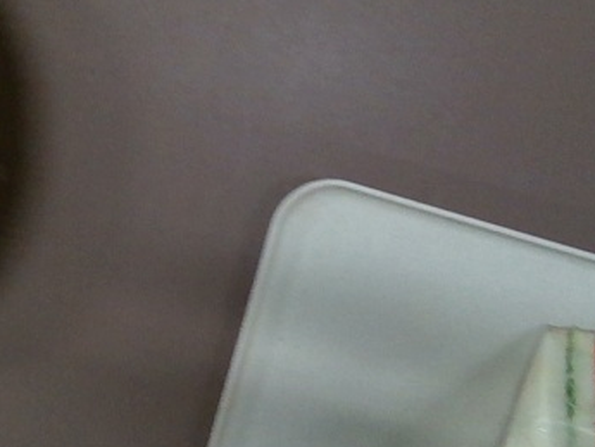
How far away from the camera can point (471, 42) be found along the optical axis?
363mm

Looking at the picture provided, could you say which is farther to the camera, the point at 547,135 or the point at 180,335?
the point at 180,335

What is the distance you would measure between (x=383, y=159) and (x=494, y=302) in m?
0.100

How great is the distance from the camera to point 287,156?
0.376 metres

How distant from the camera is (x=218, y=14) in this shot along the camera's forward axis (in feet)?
1.217

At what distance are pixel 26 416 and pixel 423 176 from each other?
0.920ft

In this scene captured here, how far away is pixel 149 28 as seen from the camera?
1.228ft

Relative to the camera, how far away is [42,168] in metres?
0.386

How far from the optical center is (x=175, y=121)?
0.378 meters

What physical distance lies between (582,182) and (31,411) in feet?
1.142

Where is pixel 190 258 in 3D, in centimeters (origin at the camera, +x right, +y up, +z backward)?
(-6.2, -2.0, -38.5)

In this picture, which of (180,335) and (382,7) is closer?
(382,7)

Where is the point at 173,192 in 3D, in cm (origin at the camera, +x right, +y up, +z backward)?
(-7.2, 1.8, -38.2)

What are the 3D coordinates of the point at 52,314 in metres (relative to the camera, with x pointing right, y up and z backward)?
(-0.148, -0.055, -0.395)

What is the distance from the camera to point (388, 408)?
15.17 inches

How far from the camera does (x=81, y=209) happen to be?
15.22 inches

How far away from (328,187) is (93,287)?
151 millimetres

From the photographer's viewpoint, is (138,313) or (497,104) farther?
(138,313)

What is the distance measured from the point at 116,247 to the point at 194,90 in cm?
10.1

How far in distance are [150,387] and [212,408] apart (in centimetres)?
4.0

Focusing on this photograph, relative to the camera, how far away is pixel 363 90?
0.370m
